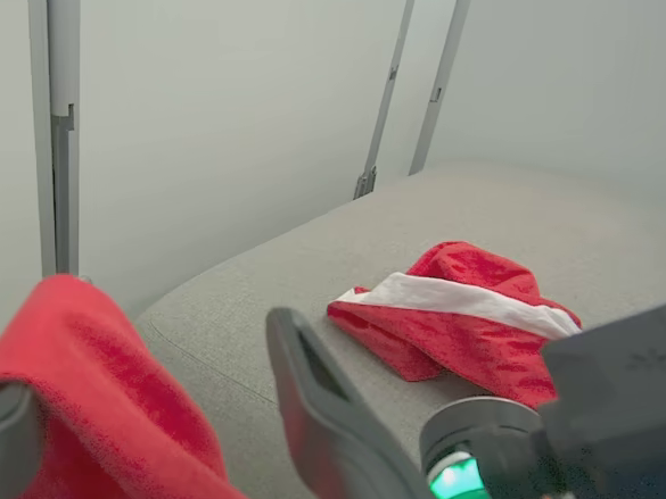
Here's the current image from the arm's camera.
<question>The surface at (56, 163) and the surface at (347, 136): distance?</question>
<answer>Approximately 0.924 meters.</answer>
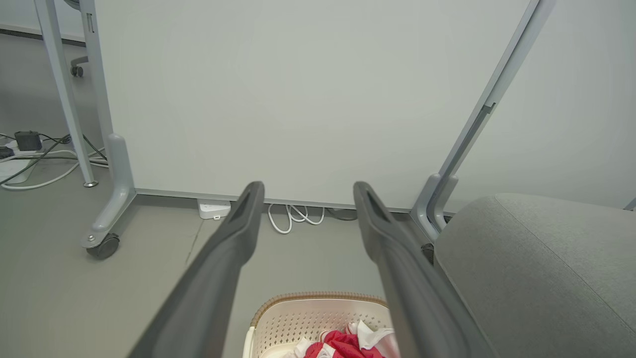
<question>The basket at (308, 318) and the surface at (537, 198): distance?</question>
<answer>Approximately 0.600 meters.</answer>
